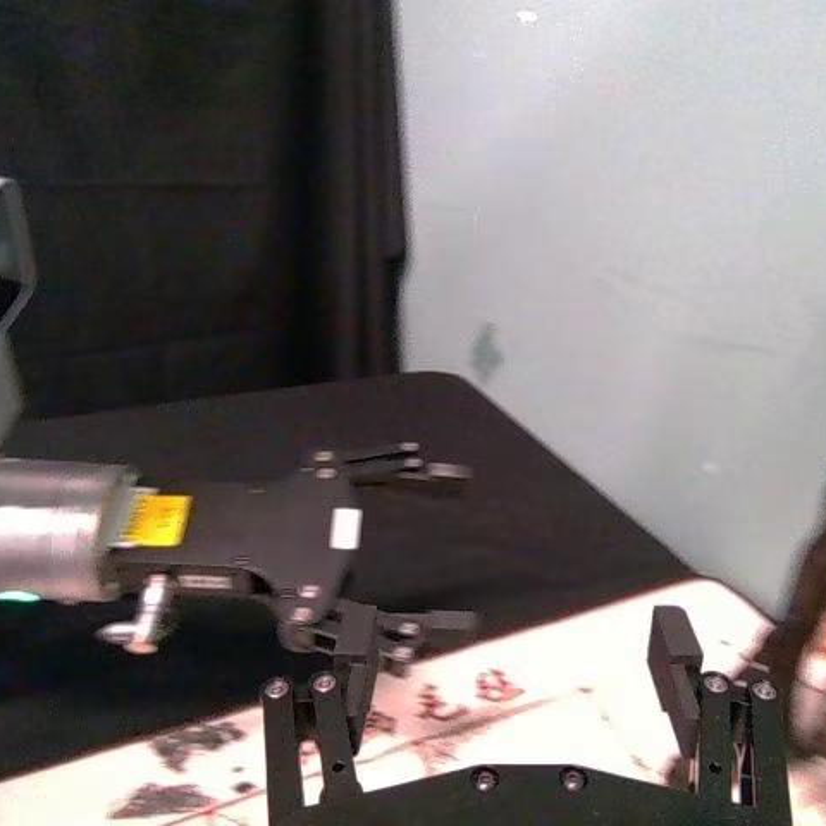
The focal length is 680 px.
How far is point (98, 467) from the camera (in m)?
0.270
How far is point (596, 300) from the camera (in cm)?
56.4
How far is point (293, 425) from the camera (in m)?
0.651
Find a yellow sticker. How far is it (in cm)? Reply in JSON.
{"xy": [160, 517], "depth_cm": 27.3}
